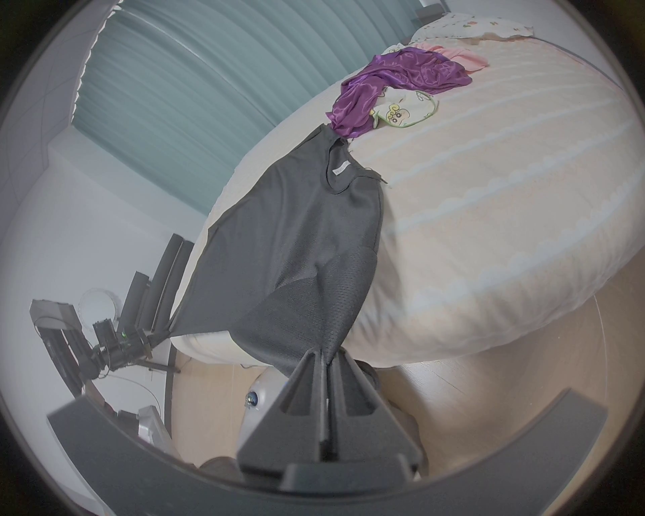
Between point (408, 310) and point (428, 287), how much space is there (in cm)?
2.4

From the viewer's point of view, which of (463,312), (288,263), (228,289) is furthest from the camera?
(228,289)

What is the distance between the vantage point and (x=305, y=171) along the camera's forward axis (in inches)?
12.40

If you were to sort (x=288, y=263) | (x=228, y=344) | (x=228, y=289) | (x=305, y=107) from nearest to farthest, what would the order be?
(x=288, y=263), (x=228, y=344), (x=228, y=289), (x=305, y=107)

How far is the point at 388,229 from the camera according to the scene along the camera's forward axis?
169 mm

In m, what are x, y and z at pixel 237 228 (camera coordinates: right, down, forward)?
(-0.222, -0.077, 0.426)

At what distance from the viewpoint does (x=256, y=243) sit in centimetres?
31.6

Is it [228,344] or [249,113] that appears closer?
[228,344]

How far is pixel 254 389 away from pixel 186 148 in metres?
2.211

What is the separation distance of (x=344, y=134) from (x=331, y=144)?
0.035 m

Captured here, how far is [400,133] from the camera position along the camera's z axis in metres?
0.230

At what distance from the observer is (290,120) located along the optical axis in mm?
887

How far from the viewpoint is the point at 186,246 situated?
1856 millimetres

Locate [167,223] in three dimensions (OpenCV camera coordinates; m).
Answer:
(-1.909, -0.424, 1.695)

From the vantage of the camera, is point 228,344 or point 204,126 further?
point 204,126

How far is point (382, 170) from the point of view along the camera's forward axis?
217mm

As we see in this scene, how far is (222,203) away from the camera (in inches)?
31.62

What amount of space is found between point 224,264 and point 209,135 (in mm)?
1788

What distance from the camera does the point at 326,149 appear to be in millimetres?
308

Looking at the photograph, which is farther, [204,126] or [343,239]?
[204,126]

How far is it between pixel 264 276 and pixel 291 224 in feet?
0.288

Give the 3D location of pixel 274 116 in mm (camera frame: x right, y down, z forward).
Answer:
(-426, -1269, 1263)

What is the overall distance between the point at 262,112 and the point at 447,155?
67.63 inches
